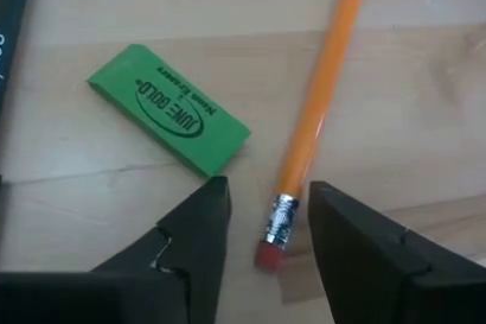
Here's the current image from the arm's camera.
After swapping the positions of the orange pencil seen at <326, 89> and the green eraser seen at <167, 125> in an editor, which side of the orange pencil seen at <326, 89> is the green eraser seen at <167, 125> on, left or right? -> right
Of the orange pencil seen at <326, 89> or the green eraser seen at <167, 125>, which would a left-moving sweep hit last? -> the green eraser
